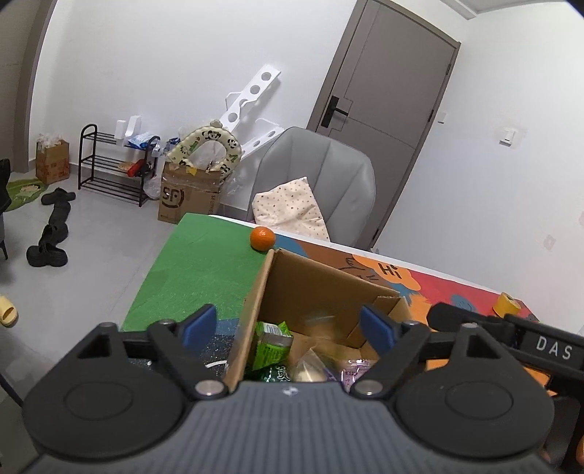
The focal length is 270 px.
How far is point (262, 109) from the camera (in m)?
1.664
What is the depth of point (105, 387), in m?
0.050
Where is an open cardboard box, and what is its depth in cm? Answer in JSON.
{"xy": [310, 280], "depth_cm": 27.7}
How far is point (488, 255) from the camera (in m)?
1.047
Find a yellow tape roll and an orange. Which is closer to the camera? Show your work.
Yellow tape roll: at (505, 304), depth: about 54.3 cm
Orange: at (262, 238), depth: about 44.1 cm
Comparison: 44.1 < 54.3
Answer: orange
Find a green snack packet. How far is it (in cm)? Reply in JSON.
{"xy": [272, 346], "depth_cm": 21.7}
